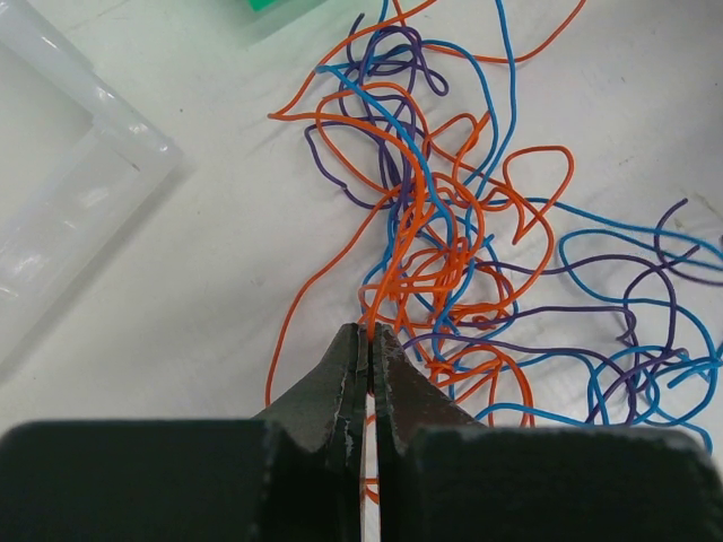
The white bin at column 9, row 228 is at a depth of 6.8 inches.
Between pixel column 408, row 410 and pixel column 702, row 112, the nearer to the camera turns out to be pixel column 408, row 410.
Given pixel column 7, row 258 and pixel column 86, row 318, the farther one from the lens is pixel column 86, row 318.
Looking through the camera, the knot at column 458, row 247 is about 8.1 inches away.
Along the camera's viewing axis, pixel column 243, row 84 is 8.8 inches out.
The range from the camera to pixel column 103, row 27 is 8.9 inches.
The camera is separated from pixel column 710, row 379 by 8.3 inches.
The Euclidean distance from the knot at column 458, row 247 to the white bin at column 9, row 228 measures 6.5 inches.
